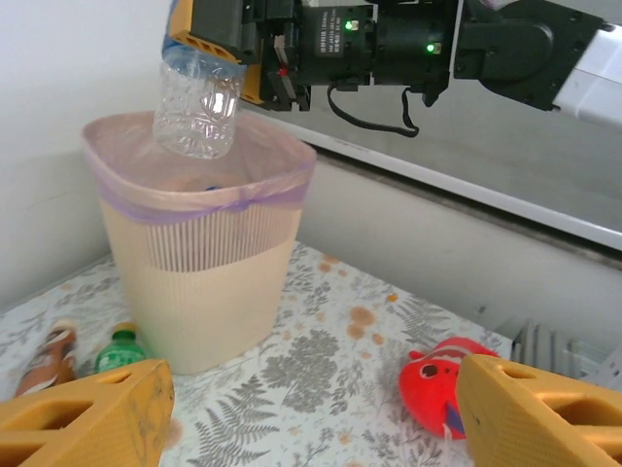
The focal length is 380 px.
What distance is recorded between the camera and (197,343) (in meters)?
0.501

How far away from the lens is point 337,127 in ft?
2.701

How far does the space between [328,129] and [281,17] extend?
586 millimetres

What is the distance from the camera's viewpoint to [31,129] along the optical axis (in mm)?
558

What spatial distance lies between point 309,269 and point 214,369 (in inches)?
11.68

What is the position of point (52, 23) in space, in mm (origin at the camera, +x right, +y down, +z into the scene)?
(-355, -293, 530)

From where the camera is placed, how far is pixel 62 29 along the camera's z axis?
21.42 inches

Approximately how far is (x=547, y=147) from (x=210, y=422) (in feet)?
2.222

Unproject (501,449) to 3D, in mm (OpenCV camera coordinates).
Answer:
(38, 42, 74)

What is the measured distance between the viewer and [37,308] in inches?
23.27

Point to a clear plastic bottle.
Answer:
(199, 97)

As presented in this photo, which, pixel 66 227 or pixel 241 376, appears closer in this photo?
pixel 241 376

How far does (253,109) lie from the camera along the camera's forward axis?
2.980 feet

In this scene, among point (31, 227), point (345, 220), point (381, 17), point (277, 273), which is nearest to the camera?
point (381, 17)

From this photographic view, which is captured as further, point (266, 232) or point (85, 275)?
point (85, 275)

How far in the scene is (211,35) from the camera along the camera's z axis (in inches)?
10.34

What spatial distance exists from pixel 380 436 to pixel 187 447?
24.6 centimetres

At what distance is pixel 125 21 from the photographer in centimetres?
61.9
